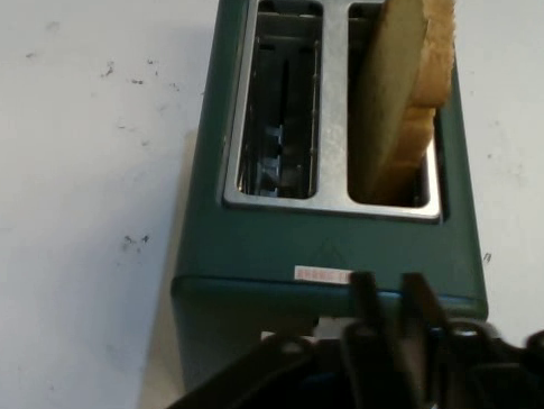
The surface at x=510, y=267 lies at a distance from the surface at x=516, y=64 of about 19.9 cm.
The surface at x=451, y=146 and the surface at x=473, y=34 are 31.9 cm apart.
The picture puts the surface at x=510, y=267 at a depth of 45.6 cm.
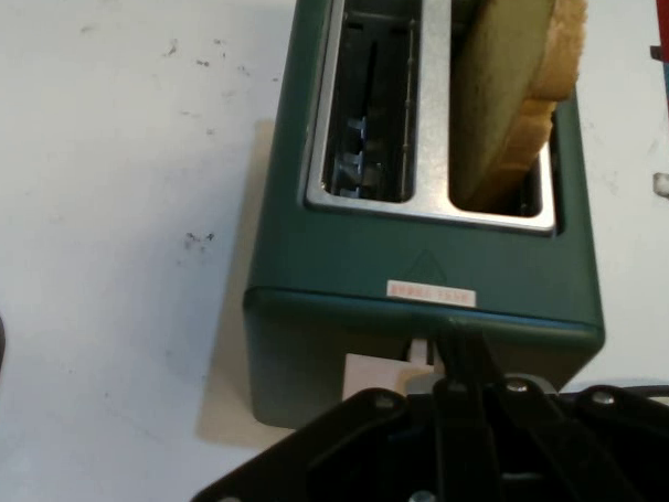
The surface at x=426, y=38 lies at a distance from the surface at x=545, y=253 of about 11.2 cm.
The surface at x=606, y=410 and the surface at x=598, y=189 are 35.4 cm apart.
The picture puts the surface at x=606, y=410 at a depth of 13.2 cm.
